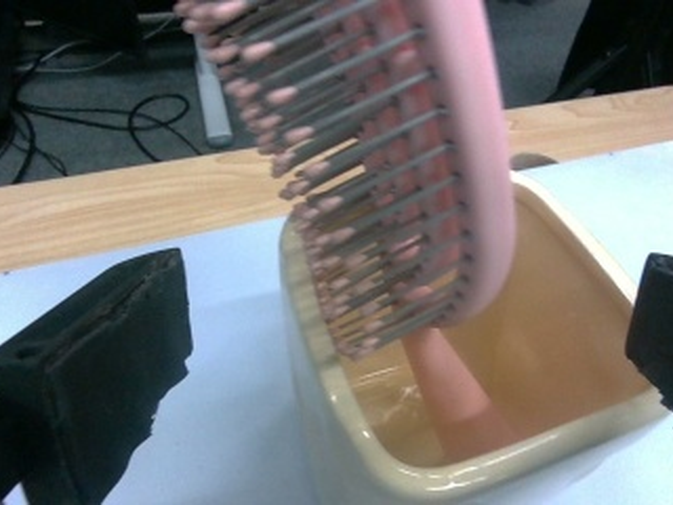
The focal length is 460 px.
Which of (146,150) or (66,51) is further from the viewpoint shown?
(66,51)

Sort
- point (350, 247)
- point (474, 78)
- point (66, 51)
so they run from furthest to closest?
point (66, 51) → point (350, 247) → point (474, 78)

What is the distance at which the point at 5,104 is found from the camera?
1.257 metres

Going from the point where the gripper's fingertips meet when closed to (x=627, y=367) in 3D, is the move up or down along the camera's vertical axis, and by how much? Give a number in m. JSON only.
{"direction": "down", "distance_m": 0.020}

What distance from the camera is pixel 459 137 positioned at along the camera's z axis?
0.056 m

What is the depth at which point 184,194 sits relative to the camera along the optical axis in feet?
1.040

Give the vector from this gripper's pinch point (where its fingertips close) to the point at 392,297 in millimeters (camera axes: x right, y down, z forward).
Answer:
(-7, 1, -31)

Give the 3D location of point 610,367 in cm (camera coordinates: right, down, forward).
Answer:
(7.4, 3.1, 11.7)

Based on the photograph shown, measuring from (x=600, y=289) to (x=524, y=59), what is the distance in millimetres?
1855

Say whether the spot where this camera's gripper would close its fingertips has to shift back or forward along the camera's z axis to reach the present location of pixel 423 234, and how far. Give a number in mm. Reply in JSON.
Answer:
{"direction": "back", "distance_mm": 43}

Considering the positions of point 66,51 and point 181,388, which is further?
point 66,51

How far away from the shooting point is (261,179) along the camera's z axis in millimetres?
328

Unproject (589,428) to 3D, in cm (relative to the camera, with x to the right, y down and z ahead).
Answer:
(5.1, 3.5, 8.8)

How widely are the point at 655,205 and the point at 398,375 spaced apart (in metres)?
0.228

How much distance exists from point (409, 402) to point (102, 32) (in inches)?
63.05

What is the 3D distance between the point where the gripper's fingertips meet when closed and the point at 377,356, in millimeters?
108

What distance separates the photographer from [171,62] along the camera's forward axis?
5.205ft

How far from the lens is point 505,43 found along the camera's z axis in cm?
176.9

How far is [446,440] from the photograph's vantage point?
0.140m

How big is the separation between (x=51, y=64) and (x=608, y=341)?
1849 mm

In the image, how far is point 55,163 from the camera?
1.229 metres

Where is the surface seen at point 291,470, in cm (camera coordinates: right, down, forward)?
(-1.8, 8.8, 18.6)

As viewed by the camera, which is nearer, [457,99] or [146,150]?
[457,99]

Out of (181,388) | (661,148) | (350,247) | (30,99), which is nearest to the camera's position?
(350,247)

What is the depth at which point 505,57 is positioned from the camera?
1691mm

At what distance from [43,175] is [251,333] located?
121.5 centimetres

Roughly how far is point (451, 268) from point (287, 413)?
151mm
